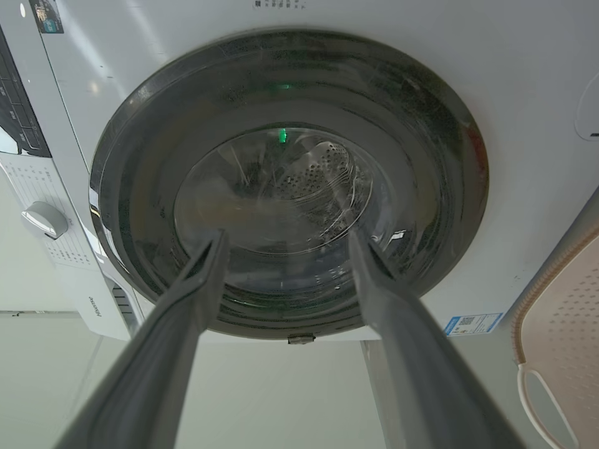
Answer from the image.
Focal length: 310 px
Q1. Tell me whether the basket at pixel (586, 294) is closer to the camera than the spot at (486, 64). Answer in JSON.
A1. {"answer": false}

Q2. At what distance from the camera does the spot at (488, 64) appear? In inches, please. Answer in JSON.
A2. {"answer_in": 13.7}

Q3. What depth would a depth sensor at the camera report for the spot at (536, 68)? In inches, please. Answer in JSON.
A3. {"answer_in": 14.1}

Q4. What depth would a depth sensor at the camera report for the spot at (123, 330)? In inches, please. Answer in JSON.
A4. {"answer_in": 23.1}

